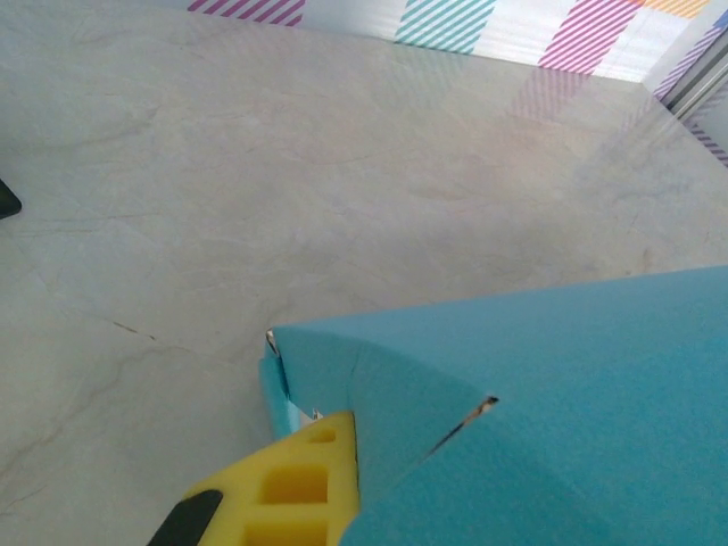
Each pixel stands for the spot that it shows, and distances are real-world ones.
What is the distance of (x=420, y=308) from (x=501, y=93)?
30.7 centimetres

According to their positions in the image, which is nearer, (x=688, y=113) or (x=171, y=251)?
(x=171, y=251)

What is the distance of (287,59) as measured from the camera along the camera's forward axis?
1.073 ft

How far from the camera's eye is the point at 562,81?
47.4 centimetres

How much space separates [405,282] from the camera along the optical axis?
9.30 inches

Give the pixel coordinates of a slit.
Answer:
(480, 411)

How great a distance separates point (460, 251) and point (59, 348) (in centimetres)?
20.2

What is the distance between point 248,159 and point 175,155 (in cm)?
3.9

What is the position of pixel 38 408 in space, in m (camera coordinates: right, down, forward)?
(-0.109, 0.046, 0.150)

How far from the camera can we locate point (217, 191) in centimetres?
23.2

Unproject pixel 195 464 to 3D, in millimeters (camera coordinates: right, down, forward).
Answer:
(-57, 67, 156)

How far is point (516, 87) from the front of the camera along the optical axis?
1.409 ft

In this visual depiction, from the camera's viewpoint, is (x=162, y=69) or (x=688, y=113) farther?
(x=688, y=113)

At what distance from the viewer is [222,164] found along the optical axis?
0.24 m

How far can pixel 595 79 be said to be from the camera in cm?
51.0

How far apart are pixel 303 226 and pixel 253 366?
0.08 metres

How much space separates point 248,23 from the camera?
0.34 meters

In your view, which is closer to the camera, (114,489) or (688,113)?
(114,489)
